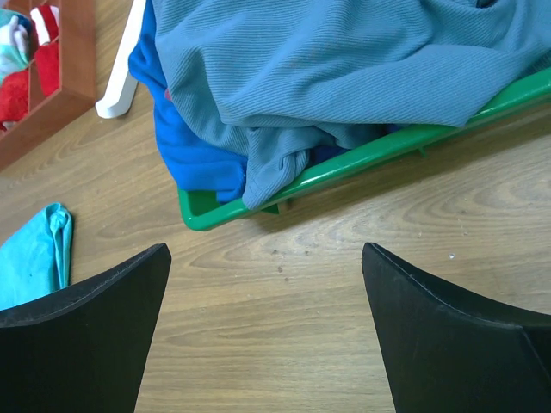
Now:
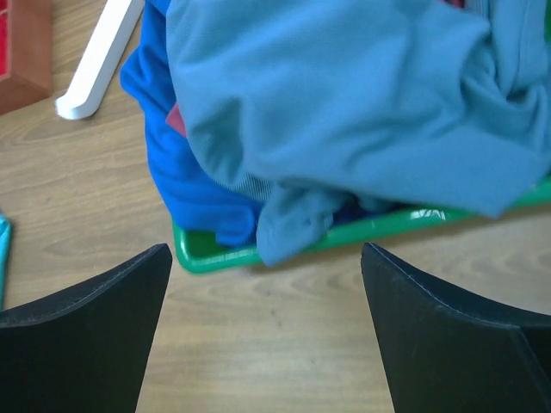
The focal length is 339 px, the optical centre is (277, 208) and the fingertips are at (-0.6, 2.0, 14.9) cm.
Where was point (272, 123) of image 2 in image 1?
[231, 69]
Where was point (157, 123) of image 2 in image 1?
[160, 100]
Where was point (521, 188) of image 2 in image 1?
[485, 88]
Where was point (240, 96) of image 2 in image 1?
[201, 49]
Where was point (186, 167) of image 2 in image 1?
[187, 135]
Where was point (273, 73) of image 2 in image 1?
[229, 23]
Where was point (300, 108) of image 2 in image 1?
[255, 51]
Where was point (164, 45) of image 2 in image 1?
[155, 27]
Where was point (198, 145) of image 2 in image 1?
[182, 107]
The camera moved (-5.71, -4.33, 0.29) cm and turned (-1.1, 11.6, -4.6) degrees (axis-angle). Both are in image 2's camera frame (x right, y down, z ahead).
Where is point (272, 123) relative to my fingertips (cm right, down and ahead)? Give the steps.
Same point in image 1: (231, 69)
Lens distortion: small
Corrected for the turn = (231, 69) rotated by (1.1, -11.6, 4.6) degrees = (170, 48)
Parallax in x = 170 - 272 = -102 px
Pixels from centre = 170 - 277 = -107 px
Depth = (focal length * move right - pixels from centre * move ahead) / parallax = (339 * (-5.71) - (-107) * 0.29) / (-102) = (-1935.69 - (-31.03)) / (-102) = -1904.66 / (-102) = 18.7 cm
Right of the camera = (x - centre x) * depth / focal length = (272 - 277) * 18.7 / 339 = -0.3 cm
Down from the camera = (y - centre y) * depth / focal length = (123 - 208) * 18.7 / 339 = -4.7 cm
Offset = (right, down, depth) - fingertips = (-0.3, -4.7, 18.7) - (-0.6, 2.0, 14.9) = (0.3, -6.7, 3.8) cm
Would the fingertips close on that exact spot? no
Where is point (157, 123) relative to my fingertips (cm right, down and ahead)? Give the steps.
Same point in image 1: (160, 100)
Lens distortion: small
Corrected for the turn = (160, 100) rotated by (1.1, -11.6, 4.6) degrees = (86, 69)
Parallax in x = 86 - 157 = -71 px
Pixels from centre = 86 - 277 = -191 px
Depth = (focal length * move right - pixels from centre * move ahead) / parallax = (339 * (-5.71) - (-191) * 0.29) / (-71) = (-1935.69 - (-55.39)) / (-71) = -1880.3 / (-71) = 26.5 cm
Right of the camera = (x - centre x) * depth / focal length = (157 - 277) * 26.5 / 339 = -9.4 cm
Down from the camera = (y - centre y) * depth / focal length = (123 - 208) * 26.5 / 339 = -6.6 cm
Offset = (right, down, depth) - fingertips = (-9.4, -6.6, 26.5) - (-0.6, 2.0, 14.9) = (-8.8, -8.6, 11.6) cm
Would the fingertips close on that exact spot? no
